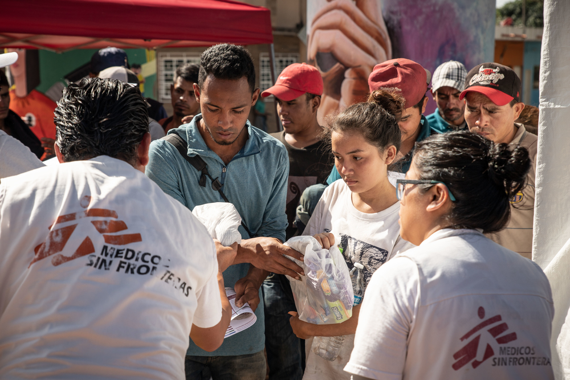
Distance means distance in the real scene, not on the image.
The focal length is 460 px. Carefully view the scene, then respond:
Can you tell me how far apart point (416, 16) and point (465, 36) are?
578 millimetres

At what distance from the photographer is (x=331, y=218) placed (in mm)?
2334

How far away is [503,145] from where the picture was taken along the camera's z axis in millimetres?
1384

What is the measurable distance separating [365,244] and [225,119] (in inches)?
36.3

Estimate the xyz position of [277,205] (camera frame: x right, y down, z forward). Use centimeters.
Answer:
(-4, 8, 242)

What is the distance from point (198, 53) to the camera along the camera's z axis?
13.0 meters

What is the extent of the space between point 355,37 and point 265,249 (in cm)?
371

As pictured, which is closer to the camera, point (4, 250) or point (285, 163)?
point (4, 250)

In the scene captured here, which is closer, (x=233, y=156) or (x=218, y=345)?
(x=218, y=345)

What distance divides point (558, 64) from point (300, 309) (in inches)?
63.2

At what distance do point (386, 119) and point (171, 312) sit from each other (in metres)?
1.45

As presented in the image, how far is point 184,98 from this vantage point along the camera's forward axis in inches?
183

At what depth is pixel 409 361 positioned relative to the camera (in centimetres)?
130

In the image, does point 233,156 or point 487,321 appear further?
point 233,156

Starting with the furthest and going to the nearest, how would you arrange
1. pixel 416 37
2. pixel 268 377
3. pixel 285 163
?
pixel 416 37
pixel 268 377
pixel 285 163

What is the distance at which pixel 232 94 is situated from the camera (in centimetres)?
229

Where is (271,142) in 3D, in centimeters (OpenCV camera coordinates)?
(-7, -26, 245)

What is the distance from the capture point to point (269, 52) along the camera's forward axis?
595cm

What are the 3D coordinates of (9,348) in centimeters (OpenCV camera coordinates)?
(-73, 42, 120)

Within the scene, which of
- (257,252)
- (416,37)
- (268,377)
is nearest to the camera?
(257,252)

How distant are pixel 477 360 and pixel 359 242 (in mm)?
918

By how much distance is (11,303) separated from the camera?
47.3 inches

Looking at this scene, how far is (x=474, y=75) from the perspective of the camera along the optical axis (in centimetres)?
299
